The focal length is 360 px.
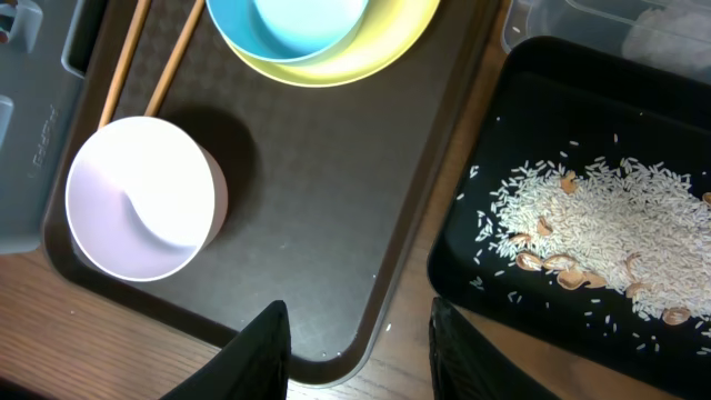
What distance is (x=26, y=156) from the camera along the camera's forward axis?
28.7 cm

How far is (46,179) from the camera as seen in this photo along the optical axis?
308mm

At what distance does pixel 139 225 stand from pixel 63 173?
80 millimetres

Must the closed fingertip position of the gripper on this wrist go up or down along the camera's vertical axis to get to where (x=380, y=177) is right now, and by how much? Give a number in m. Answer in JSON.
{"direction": "up", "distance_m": 0.051}

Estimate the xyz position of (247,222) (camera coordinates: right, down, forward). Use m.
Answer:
(-0.087, 0.020, 0.300)

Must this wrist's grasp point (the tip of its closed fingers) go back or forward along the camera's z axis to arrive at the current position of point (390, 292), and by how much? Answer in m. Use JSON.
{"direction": "forward", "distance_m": 0.186}

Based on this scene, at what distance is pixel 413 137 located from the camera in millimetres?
282

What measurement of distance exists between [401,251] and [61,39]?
31.4 centimetres

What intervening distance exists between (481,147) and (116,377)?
1.216ft

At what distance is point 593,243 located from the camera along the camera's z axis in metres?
0.263

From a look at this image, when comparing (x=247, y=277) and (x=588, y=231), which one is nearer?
(x=588, y=231)

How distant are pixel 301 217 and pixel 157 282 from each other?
0.461ft

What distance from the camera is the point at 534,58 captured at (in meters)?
0.251

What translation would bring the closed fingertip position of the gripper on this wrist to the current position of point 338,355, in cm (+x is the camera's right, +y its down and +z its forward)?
(-1.1, 9.2, 19.5)

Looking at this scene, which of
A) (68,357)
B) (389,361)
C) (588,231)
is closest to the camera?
(588,231)

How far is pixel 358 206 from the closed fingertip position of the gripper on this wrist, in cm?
19.5

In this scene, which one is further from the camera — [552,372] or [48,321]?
[48,321]

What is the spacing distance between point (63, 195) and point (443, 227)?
1.070ft

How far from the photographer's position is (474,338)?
7.1 centimetres

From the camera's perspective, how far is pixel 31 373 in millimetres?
329

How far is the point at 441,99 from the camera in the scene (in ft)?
0.914

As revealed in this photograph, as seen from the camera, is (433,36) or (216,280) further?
(216,280)

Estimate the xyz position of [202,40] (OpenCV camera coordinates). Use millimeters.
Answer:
(-126, -133, 303)

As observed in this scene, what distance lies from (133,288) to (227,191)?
121 mm

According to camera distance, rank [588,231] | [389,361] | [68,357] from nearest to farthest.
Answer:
[588,231]
[389,361]
[68,357]

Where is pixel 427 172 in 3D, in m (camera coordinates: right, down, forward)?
(0.058, -0.020, 0.279)

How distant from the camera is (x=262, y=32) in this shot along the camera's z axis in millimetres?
292
